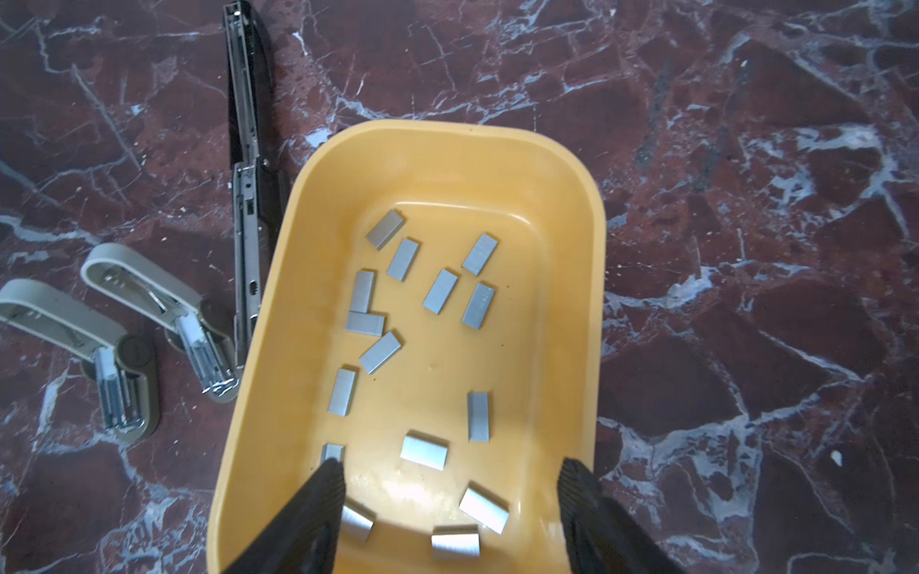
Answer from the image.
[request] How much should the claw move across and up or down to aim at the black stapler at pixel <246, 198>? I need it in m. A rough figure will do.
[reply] 0.14 metres left / 0.04 metres up.
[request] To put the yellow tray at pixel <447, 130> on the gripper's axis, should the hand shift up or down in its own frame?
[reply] Up.
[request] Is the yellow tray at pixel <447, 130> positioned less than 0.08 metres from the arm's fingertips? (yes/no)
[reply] No.
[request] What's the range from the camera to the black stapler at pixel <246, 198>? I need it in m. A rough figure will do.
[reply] ~0.22 metres.
